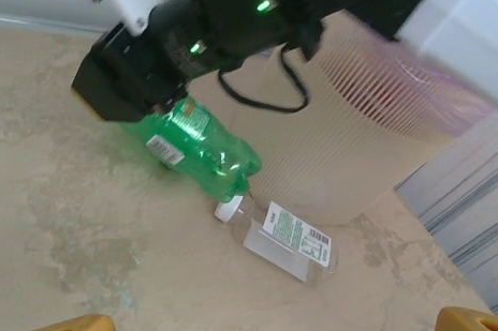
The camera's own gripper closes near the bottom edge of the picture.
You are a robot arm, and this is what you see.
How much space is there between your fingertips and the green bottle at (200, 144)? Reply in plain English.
0.285 metres away.
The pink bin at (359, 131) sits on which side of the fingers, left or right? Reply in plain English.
Right, judging by the image.
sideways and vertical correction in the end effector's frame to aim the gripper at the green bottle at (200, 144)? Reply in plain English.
It's 0.062 metres to the left and 0.063 metres down in the gripper's frame.
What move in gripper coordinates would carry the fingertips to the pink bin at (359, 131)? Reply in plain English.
The fingertips will meet the pink bin at (359, 131) after a gripper-frame move of 0.095 metres to the right, 0.085 metres down and 0.364 metres forward.
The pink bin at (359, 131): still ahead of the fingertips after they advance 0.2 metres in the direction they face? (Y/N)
Y
